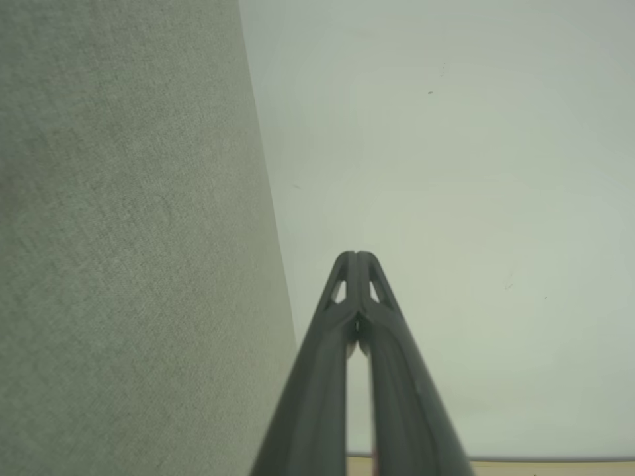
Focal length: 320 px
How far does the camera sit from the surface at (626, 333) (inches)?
22.9 in
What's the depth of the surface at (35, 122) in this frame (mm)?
131 mm
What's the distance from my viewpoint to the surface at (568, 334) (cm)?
61.2 cm
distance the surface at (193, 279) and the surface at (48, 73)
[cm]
14.9 cm
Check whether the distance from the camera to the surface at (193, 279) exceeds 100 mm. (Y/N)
Y
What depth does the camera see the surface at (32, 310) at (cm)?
13.2 cm
